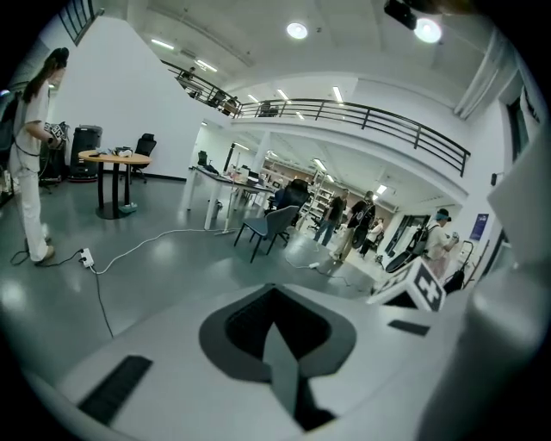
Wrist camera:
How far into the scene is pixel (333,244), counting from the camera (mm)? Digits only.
3328

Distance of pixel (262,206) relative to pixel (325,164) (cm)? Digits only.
301.2

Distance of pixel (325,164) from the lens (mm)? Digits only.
4036

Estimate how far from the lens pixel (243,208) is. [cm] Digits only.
299.3

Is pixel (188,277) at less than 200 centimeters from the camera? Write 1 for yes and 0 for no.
1

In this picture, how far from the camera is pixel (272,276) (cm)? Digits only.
140.5

